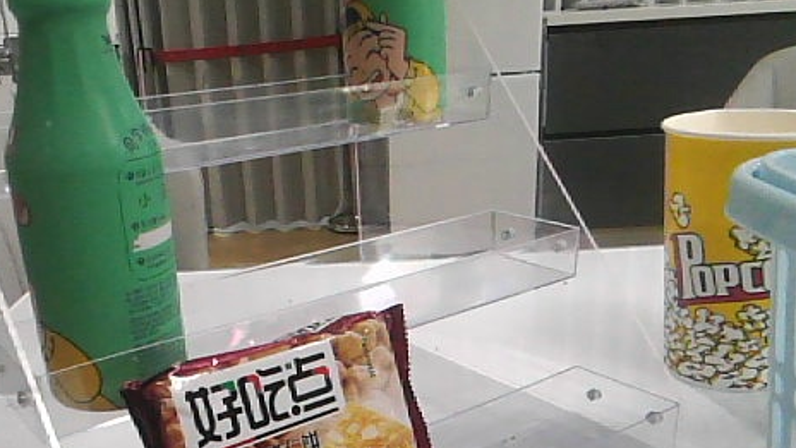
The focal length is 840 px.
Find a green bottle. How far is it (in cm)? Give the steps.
Pixel: (84, 158)
Opposite edges: (13, 196), (162, 170)
Size in pixels = √((162 - 13)² + (196 - 170)²) = 151 px
Actual size ≈ 6.2 cm
Depth = focal length × actual size / size in pixels = 840 × 6.2 / 151 = 34.5 cm
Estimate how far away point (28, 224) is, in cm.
35.9
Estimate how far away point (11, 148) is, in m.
0.354
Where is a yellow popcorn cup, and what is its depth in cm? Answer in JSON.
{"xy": [717, 265], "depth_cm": 55.7}
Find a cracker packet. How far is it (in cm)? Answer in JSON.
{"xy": [318, 402], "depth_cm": 38.0}
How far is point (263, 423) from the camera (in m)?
0.365
